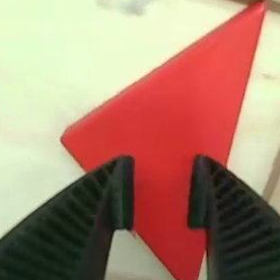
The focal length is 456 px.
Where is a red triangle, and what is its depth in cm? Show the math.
Location: (183, 116)
Endpoints: (89, 112), (230, 148)
Size in the image = √((230 - 89)² + (148 - 112)²) = 146 px
True size ≈ 4.1 cm
Distance from the camera = focal length · true size / size in the image = 456 · 4.1 / 146 = 12.8 cm
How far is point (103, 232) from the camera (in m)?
0.100
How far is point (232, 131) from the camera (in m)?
0.127
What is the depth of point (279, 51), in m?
0.126
